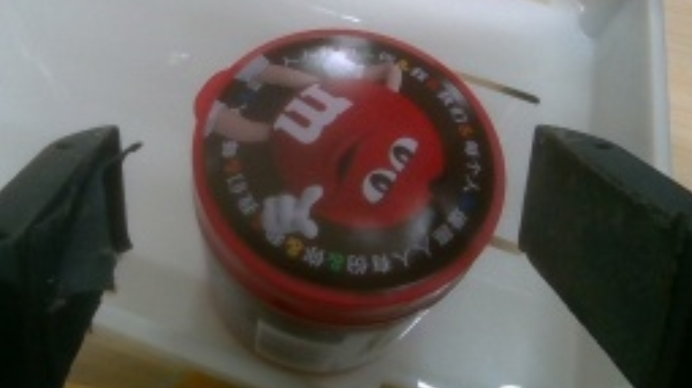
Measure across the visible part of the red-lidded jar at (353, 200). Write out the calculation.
Physical size ≈ 5.6 cm
Endpoints: (196, 200), (500, 200)
Size in pixels = 500 - 196 = 304 px
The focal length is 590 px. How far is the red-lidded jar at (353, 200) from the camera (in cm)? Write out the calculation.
Distance from the camera = focal length × physical size / size in pixels = 590 × 5.6 / 304 = 10.9 cm
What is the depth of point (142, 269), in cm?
18.6
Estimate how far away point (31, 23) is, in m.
0.23
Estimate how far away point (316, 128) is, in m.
0.12
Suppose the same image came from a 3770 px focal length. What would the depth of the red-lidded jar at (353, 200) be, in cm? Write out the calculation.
Distance from the camera = focal length × physical size / size in pixels = 3770 × 5.6 / 304 = 69.4 cm
